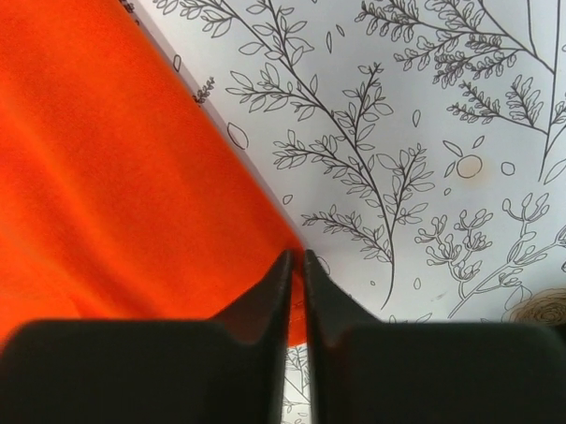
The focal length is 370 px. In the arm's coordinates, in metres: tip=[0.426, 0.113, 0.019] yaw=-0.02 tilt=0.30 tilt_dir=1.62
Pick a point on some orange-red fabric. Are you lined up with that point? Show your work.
Orange-red fabric: pixel (134, 216)
Where the gripper would land: (296, 248)
Error right in the image ≈ -0.061 m
Error up in the image ≈ 0.018 m
Image right, in the arm's axes = (cos(yaw), sin(yaw)) = (cos(-0.02), sin(-0.02)) = (1.000, -0.020)
Image up, in the arm's axes = (-sin(yaw), cos(yaw)) = (0.020, 1.000)
Move = error right × image right + error up × image up = -0.061 × (1.000, -0.020) + 0.018 × (0.020, 1.000) = (-0.061, 0.019) m
Target = tip + move = (0.426, 0.113) + (-0.061, 0.019) = (0.365, 0.132) m
Distance to move = √((-0.061)² + 0.019²) = 0.064 m
Lined up (within 0.02 m)? 0.064 ≥ 0.02, so no
